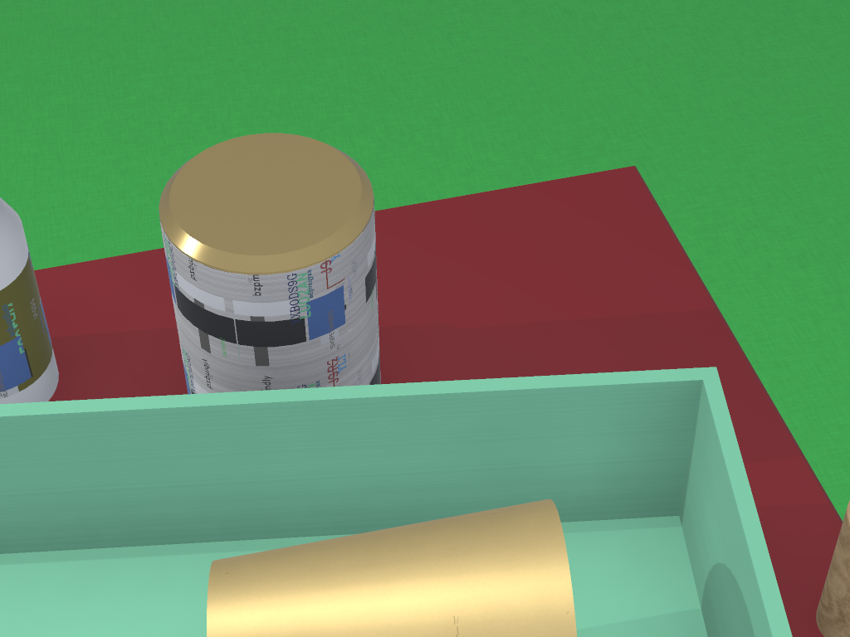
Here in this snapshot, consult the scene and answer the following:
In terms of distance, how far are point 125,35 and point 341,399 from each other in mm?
2032

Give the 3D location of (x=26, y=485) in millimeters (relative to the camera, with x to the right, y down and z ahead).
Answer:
(-136, 57, 528)

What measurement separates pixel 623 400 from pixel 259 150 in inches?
6.11

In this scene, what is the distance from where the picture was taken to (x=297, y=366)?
53.9cm

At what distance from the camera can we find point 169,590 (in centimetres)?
54.1

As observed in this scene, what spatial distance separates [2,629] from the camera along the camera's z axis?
20.87 inches

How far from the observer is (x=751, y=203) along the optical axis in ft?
6.995

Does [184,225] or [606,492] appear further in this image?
[606,492]

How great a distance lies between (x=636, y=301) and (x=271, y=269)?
200 mm

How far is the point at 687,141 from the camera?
223.3 centimetres

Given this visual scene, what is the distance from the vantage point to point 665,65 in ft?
7.769

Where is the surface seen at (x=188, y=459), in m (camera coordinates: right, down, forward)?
(-0.080, 0.048, 0.524)

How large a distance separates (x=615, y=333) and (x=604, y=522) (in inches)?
3.99

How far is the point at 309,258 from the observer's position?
510mm

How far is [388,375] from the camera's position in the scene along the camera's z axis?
0.620 metres

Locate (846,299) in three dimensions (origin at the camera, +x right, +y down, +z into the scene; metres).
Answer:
(0.543, -0.024, 1.993)

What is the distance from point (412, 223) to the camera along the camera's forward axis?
27.04 inches

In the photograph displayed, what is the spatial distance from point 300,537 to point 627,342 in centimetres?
16.3

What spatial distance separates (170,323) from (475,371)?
0.129 m
